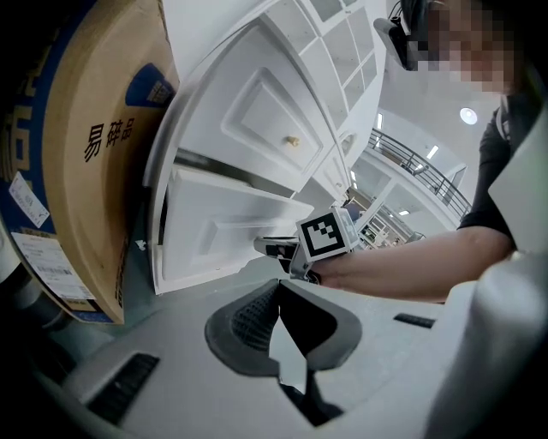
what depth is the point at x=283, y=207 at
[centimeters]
28.4
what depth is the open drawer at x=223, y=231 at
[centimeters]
21.2
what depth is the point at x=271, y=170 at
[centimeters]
29.7
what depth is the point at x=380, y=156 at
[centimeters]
314.0
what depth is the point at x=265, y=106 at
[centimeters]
18.0
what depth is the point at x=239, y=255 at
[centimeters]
29.8
